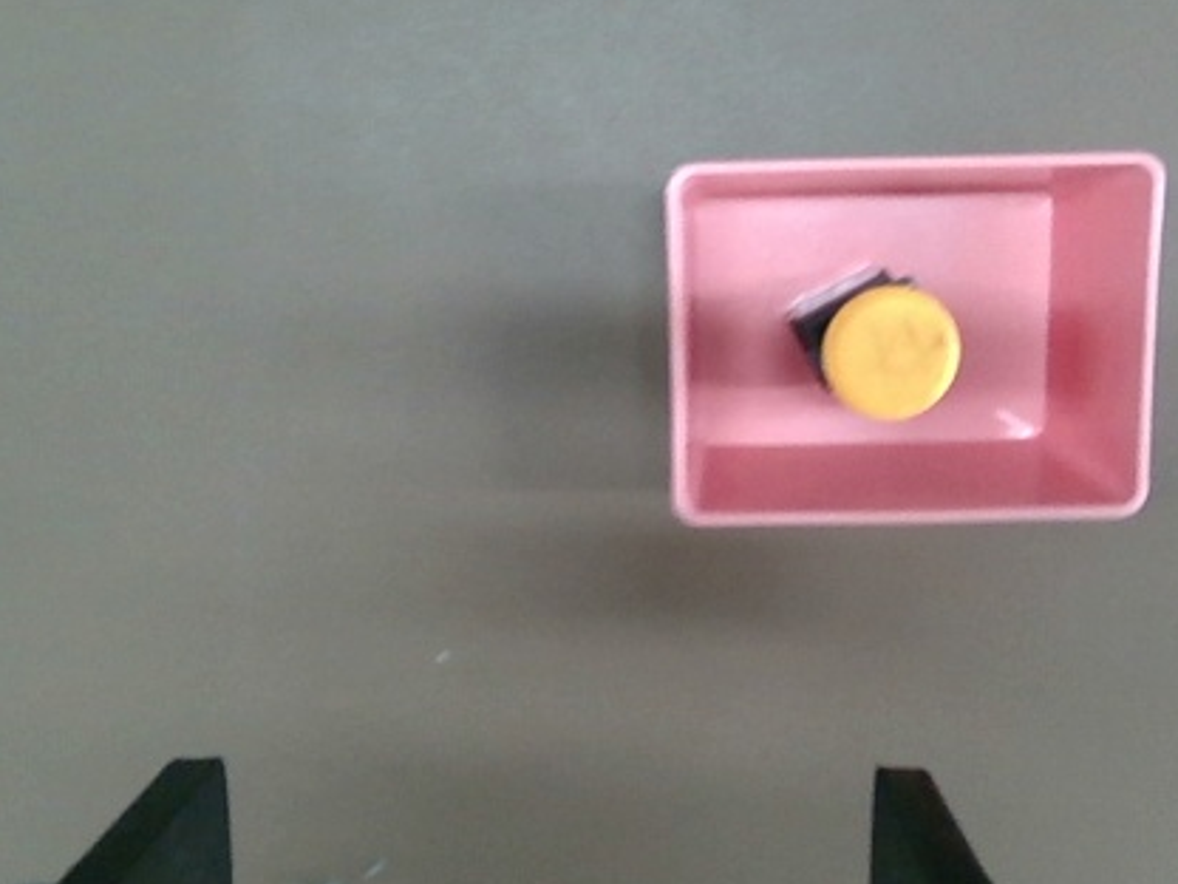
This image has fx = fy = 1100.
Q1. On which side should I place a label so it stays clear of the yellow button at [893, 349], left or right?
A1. Left.

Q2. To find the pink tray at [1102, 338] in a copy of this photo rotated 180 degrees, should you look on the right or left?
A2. Left.

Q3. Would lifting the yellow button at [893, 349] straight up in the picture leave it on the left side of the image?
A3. No.

